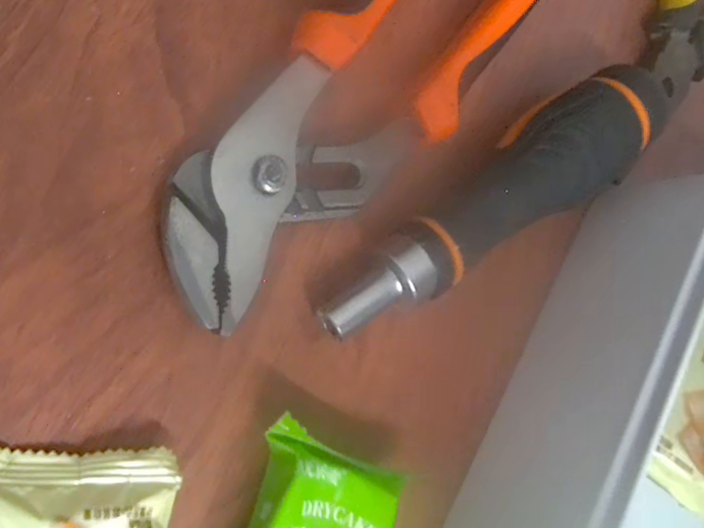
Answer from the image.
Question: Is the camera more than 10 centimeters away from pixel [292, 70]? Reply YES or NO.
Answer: YES

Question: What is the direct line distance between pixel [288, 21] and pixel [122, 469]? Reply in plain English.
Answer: Just about 13.7 centimeters.

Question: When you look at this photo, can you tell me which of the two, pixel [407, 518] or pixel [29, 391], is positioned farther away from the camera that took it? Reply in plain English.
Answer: Pixel [407, 518] sits farther back.

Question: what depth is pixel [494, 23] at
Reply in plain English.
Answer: 23.9 centimeters or so.

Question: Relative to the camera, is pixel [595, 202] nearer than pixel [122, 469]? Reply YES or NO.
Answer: NO

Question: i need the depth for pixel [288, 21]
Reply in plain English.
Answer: 21.8 centimeters from the camera.

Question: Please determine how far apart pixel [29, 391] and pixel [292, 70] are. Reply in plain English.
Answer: Just about 11.5 centimeters.

